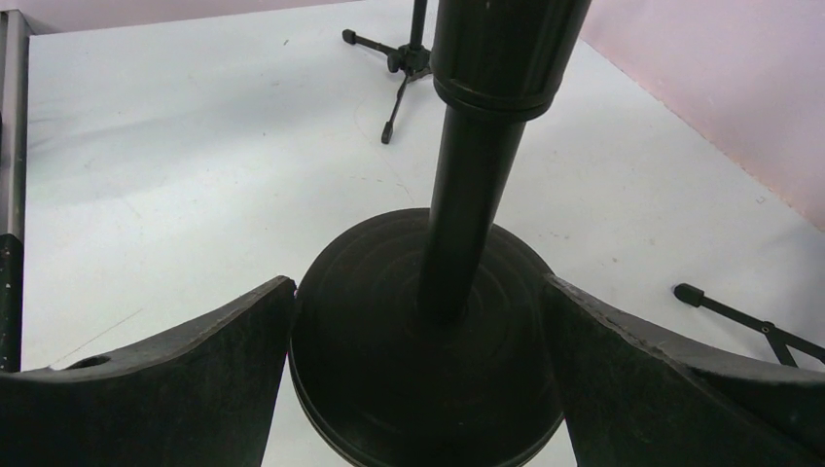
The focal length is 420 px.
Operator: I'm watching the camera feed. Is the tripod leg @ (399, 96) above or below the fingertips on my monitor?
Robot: The tripod leg @ (399, 96) appears above the fingertips in the image.
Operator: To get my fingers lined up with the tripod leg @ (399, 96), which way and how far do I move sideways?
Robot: About 1.9 cm left.
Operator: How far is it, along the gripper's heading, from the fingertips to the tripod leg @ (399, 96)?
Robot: Estimated 33.7 cm.
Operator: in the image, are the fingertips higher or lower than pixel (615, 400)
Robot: The fingertips are higher in the image.
